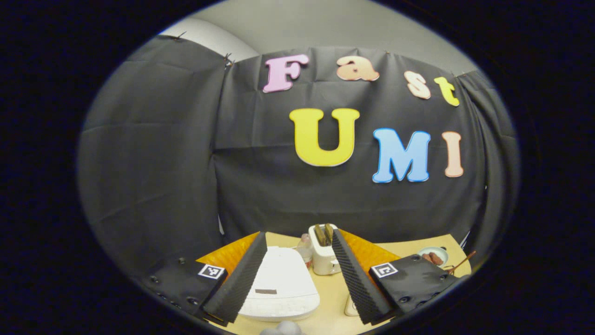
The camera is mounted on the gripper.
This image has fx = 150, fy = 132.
(1) Given the spot at pixel (376,102) and the spot at pixel (216,222), return the one closer to the camera.
Solution: spot at pixel (376,102)
(2) Tell me how far into the scene the spot at pixel (282,128) sits, measured from the camera. [inches] Leave out the unit.
Solution: 21.7
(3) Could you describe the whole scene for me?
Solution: A two-fingered gripper with dark ridged jaws reaches over a light tabletop that holds a white device, a pale container with brown items in it and a bowl. Behind the table hangs a black cloth decorated with colourful letters spelling "Fast UMI". The view is rounded by a fisheye lens, with black corners.
(4) Next: depth of the spot at pixel (292,143) minus depth of the point at (304,246). [inches] Leave out the unit.
Solution: 6.7
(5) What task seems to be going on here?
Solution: The gripper seems to be reaching toward the objects on the table, though the exact task isn't clear.
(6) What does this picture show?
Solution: It shows a gripper's two jaws above a table with a few objects on it, in front of a black curtain with large colourful letters.
